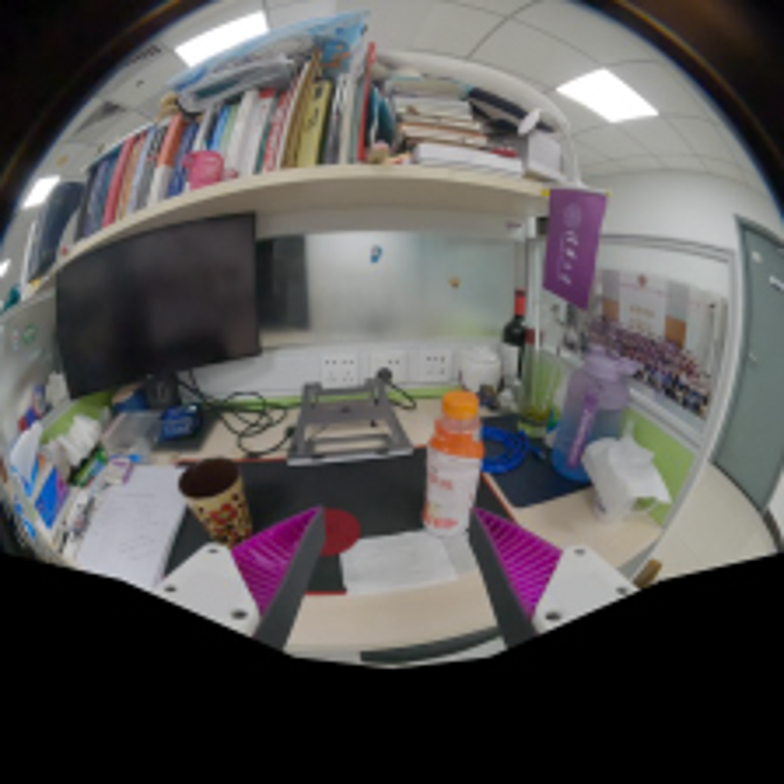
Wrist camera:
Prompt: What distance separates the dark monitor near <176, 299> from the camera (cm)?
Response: 49

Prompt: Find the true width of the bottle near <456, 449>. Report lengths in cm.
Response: 6

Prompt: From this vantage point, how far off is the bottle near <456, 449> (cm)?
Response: 30

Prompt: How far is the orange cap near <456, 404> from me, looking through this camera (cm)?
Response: 29

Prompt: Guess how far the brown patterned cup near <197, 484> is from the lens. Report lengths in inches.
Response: 13

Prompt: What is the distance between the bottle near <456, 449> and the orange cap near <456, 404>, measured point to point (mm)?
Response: 50

